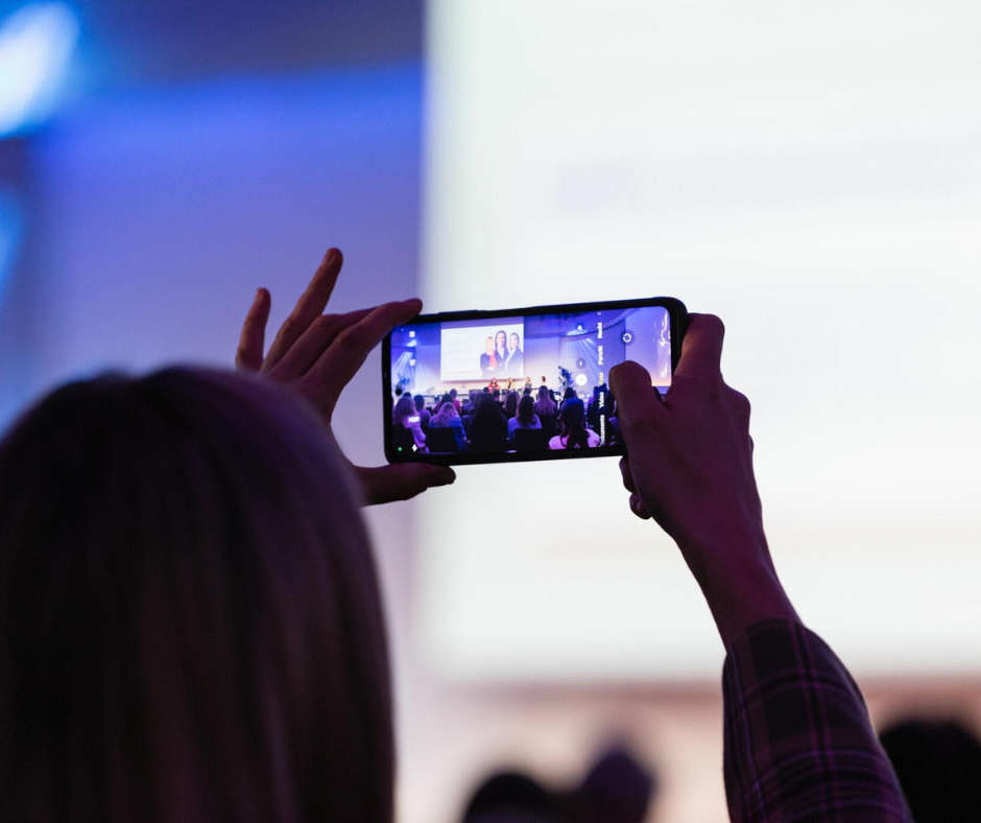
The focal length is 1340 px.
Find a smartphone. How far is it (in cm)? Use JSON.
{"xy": [520, 379], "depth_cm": 69.3}
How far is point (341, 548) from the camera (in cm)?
40.5
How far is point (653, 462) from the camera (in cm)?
49.6
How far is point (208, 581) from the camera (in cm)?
39.3
